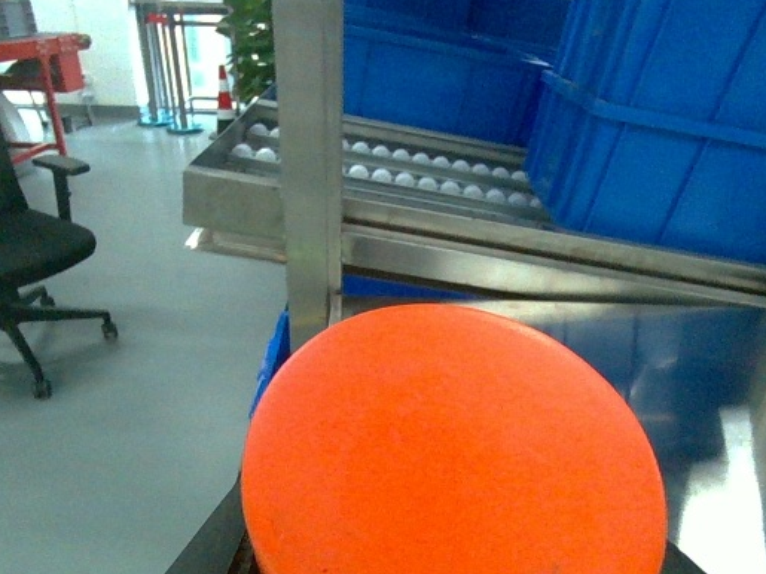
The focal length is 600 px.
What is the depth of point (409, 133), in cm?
110.5
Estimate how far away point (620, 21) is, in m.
0.68
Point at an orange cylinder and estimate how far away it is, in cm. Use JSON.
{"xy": [455, 494], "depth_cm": 6.2}
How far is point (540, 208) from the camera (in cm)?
90.7
